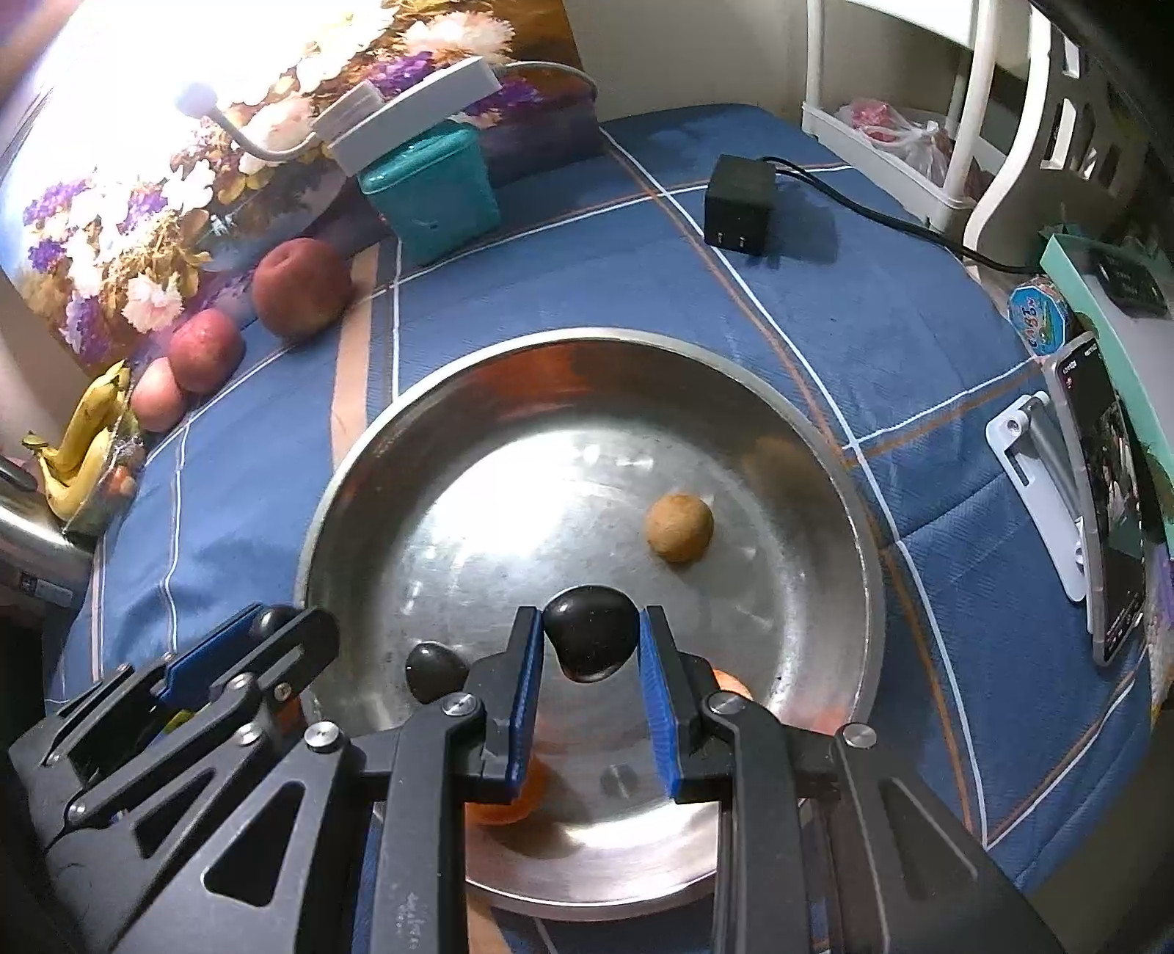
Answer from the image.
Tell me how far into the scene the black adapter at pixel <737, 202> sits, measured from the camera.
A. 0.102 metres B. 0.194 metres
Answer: B
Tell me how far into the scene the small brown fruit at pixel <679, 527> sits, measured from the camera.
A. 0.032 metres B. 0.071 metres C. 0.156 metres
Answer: C
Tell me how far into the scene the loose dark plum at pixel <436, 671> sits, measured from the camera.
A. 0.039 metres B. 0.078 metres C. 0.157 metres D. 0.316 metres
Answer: C
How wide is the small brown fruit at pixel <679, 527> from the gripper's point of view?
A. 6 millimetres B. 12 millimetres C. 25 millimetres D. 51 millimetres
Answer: C
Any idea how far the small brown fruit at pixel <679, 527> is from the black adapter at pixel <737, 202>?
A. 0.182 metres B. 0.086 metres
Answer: A
